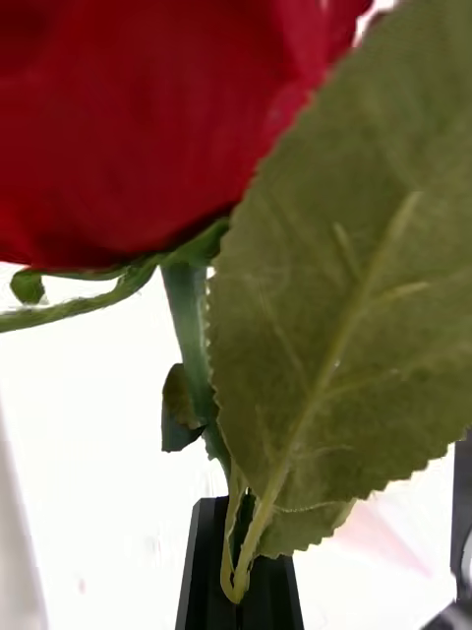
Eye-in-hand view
the spot at pixel (175, 512) observed depth (cm): 29.1
the spot at pixel (37, 535) distance from viewpoint (cm): 24.7
camera distance difference the spot at pixel (371, 592) vs the spot at pixel (20, 469) (cm): 4.7
the spot at pixel (352, 584) depth (cm): 29.2
measured distance the spot at pixel (352, 584) to the spot at pixel (134, 551) (cm): 16.7
depth reading for the spot at pixel (83, 464) (cm): 25.3
range to the spot at pixel (134, 551) (cm): 27.6
point-to-point distance the spot at pixel (37, 535)–the spot at pixel (83, 464) (cm): 5.2
